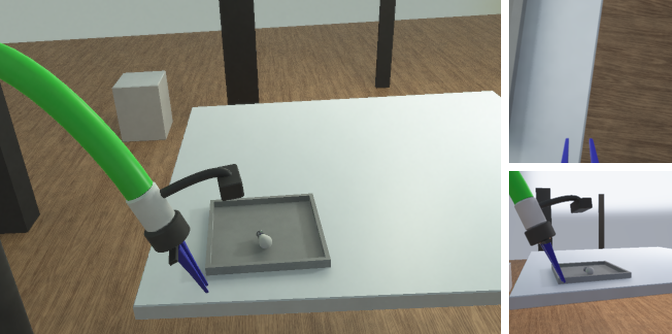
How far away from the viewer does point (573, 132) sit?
Roughly 18.1 cm

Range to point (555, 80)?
Roughly 17.7 cm

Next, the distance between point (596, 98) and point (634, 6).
Roughly 40.7 cm

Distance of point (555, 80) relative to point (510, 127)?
Roughly 5.5 cm

